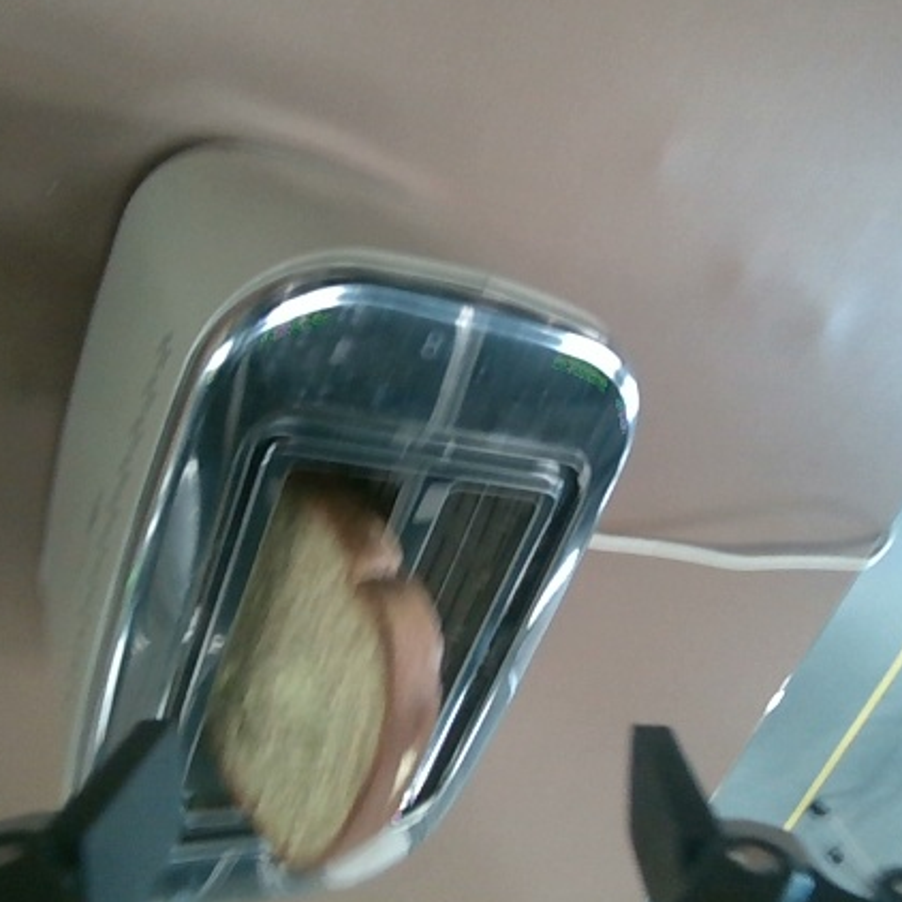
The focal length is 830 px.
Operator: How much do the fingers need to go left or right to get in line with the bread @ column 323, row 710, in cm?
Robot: That's 3 cm left.
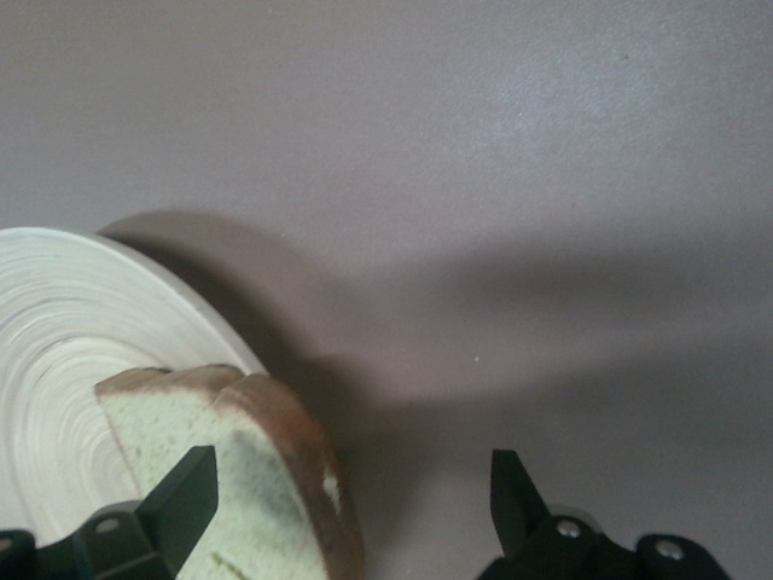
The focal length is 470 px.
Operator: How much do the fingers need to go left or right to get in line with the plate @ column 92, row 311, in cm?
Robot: That's 14 cm left.
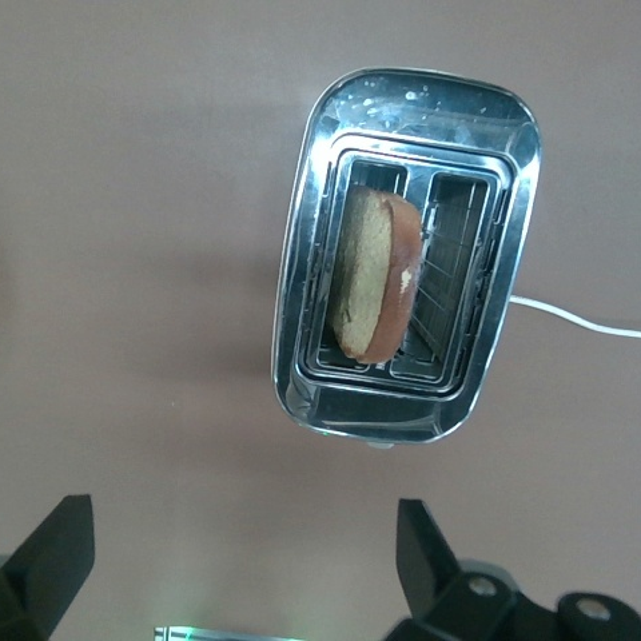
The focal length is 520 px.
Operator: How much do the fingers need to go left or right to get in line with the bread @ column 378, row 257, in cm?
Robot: That's 7 cm right.
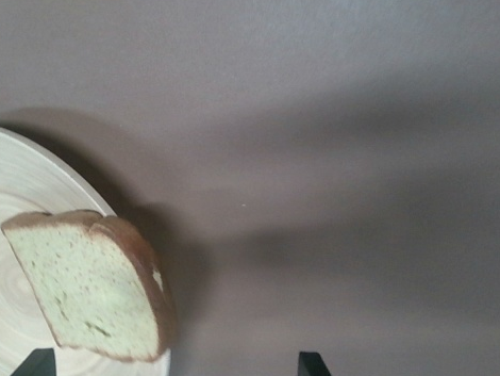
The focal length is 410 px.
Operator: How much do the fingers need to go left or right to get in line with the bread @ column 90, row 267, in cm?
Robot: That's 7 cm left.
